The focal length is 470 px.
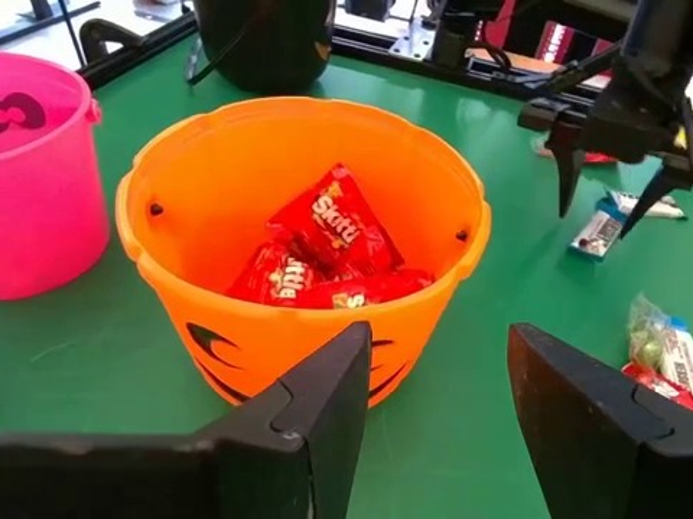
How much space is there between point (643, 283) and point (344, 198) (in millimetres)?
285

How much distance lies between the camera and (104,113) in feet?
1.681

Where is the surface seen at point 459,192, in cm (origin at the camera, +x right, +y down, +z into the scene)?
(6.2, -3.7, 25.2)

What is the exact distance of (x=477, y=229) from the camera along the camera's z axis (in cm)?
21.3

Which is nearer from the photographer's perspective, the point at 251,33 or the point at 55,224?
the point at 55,224

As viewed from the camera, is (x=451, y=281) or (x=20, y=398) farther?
(x=20, y=398)

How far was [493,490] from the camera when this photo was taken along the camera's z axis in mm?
263

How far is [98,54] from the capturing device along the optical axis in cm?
60.5

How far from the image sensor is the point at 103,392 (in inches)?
11.49

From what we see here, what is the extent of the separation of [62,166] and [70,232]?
0.176 feet

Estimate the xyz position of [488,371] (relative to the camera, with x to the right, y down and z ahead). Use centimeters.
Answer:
(10.0, 7.8, 32.0)

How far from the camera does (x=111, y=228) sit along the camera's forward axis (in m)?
0.390

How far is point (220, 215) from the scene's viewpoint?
0.296 meters

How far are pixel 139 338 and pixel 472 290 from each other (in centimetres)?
24.7

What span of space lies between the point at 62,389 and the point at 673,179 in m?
0.451

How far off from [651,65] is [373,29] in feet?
1.554

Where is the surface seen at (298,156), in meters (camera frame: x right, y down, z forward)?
(-0.030, -0.066, 0.305)

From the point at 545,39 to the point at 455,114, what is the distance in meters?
0.503

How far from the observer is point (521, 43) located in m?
0.931

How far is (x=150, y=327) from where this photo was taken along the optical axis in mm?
328

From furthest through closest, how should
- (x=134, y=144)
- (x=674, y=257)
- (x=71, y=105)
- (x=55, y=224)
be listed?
1. (x=134, y=144)
2. (x=674, y=257)
3. (x=71, y=105)
4. (x=55, y=224)

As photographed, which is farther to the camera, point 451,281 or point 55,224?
point 55,224

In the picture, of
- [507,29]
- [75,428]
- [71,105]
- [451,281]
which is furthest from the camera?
[507,29]
